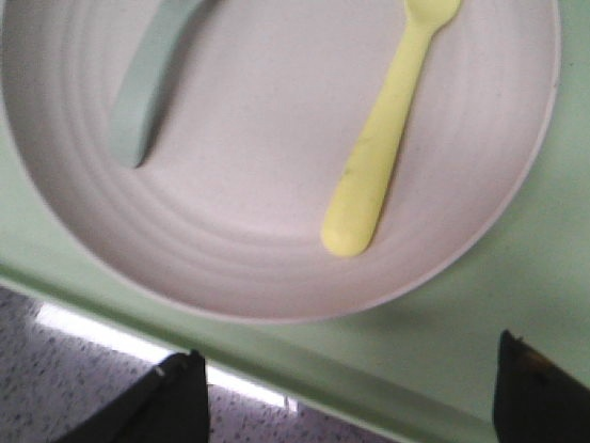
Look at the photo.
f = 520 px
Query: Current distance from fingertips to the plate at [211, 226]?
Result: About 13.6 centimetres
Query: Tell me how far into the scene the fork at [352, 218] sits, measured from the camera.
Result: About 22.6 centimetres
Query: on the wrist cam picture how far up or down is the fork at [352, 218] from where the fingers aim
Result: Up 0.2 centimetres
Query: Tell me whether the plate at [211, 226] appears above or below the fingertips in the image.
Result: Above
